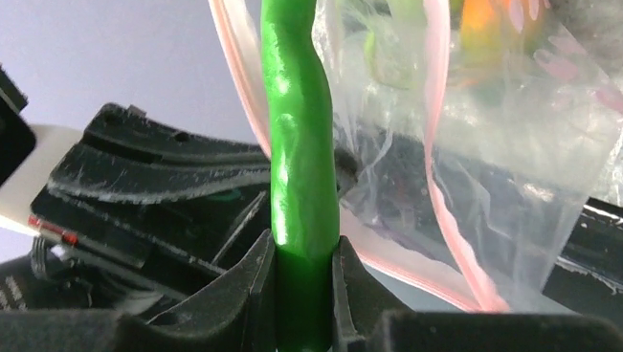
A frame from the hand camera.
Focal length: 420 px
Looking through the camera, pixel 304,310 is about 11.5cm away.
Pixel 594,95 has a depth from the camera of 31.1cm.
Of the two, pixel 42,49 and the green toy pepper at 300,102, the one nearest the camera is the green toy pepper at 300,102.
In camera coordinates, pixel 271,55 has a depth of 13.0cm.
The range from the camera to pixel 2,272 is 21.7cm.
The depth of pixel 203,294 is 8.7cm.
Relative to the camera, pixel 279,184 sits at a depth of 12.2cm.
